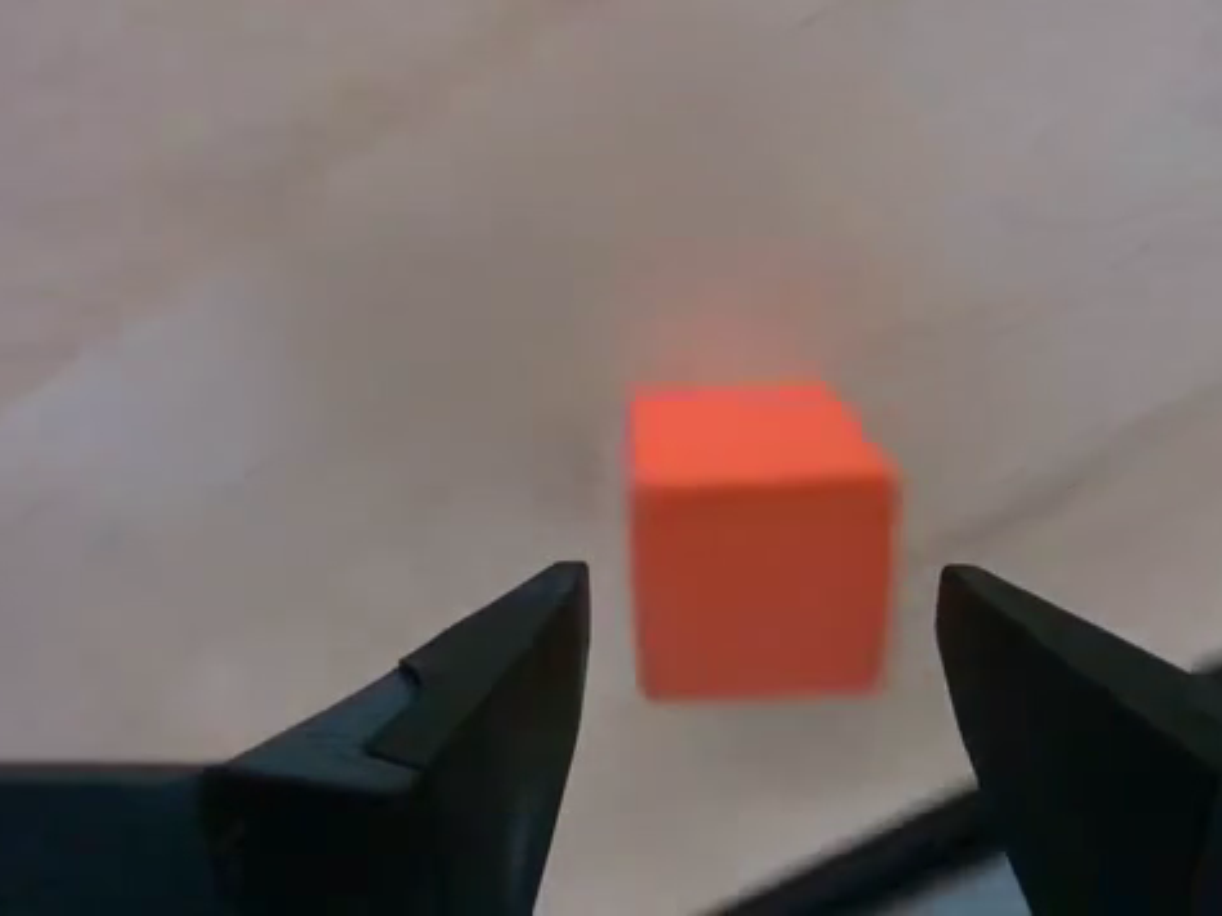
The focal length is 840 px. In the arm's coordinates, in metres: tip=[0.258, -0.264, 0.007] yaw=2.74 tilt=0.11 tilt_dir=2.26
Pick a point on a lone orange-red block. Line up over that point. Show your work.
Lone orange-red block: at (755, 536)
Where the gripper would land: (780, 606)
Error right in the picture ≈ -0.005 m
Error up in the picture ≈ 0.017 m
Picture right, in the arm's axes = (cos(yaw), sin(yaw)) = (cos(2.74), sin(2.74)) = (-0.920, 0.391)
Picture up, in the arm's axes = (-sin(yaw), cos(yaw)) = (-0.391, -0.920)
Move = error right · picture right + error up · picture up = -0.005 · (-0.920, 0.391) + 0.017 · (-0.391, -0.920) = (-0.002, -0.018) m
Target = tip + move = (0.258, -0.264) + (-0.002, -0.018) = (0.256, -0.282) m
Length of the move = √((-0.002)² + (-0.018)²) = 0.018 m
Lined up before moving (within 0.02 m)? 0.018 < 0.02, so yes
